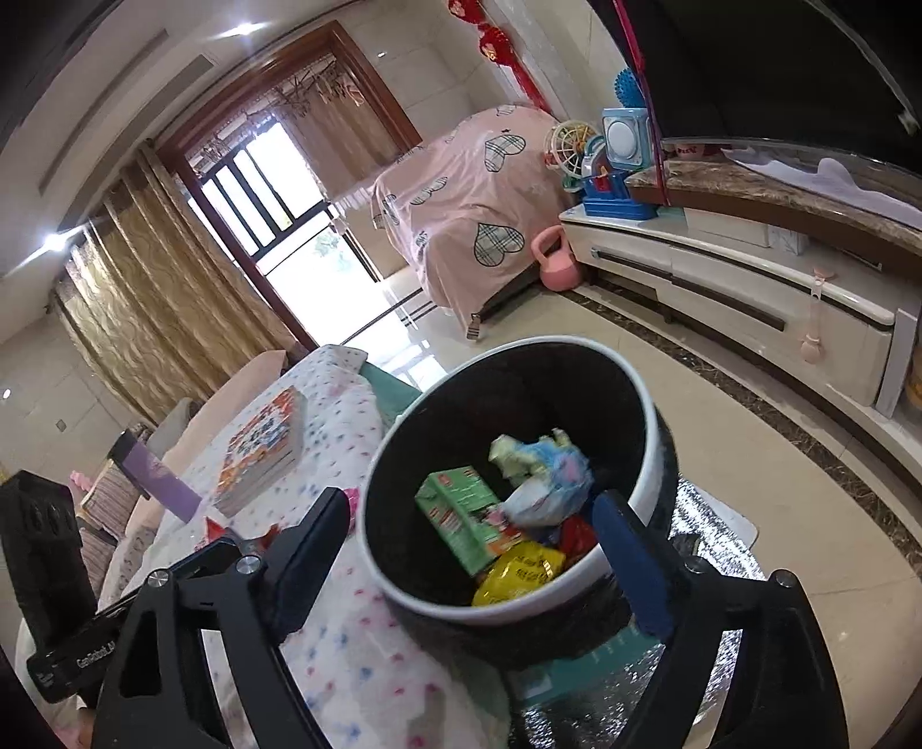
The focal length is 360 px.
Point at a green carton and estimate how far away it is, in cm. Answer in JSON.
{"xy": [456, 500], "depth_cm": 26.4}
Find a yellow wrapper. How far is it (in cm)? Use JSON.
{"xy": [529, 565], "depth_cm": 23.0}
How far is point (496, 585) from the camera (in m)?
0.220
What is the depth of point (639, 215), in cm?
79.9
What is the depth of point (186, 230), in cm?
152.3
